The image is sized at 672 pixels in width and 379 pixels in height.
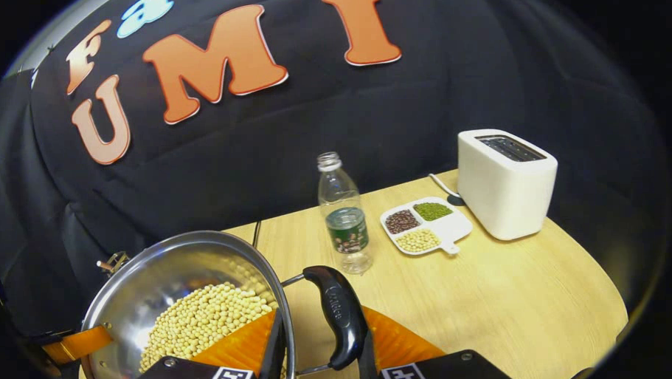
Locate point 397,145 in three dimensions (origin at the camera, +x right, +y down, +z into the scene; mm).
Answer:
(184, -149, 670)

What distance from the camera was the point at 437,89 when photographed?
60.0cm

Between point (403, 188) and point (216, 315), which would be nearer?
point (216, 315)

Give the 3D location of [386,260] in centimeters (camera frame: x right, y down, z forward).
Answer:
(9.1, 14.0, 39.3)

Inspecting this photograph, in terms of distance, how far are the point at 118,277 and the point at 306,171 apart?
21.72 inches

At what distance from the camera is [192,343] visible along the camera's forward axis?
0.14 metres

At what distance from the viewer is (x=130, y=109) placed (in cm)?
43.0

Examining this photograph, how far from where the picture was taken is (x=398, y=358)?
2.84 inches

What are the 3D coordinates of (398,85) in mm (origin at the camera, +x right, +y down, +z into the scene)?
(180, -330, 586)

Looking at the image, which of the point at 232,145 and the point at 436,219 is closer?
the point at 436,219

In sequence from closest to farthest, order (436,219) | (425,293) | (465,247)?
(425,293), (465,247), (436,219)

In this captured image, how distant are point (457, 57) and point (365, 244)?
65.9cm

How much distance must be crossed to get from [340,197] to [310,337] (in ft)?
0.75

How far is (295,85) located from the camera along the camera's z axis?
547 mm

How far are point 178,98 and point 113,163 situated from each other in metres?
0.32

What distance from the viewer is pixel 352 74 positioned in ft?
1.83

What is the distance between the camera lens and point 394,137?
658 millimetres

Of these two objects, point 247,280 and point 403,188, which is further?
point 403,188

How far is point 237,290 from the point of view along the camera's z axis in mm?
197

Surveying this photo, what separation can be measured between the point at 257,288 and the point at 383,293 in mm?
218

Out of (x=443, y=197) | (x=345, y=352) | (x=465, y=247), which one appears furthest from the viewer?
(x=443, y=197)

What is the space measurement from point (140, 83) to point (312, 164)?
1.886 ft

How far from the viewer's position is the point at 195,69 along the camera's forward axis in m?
0.44
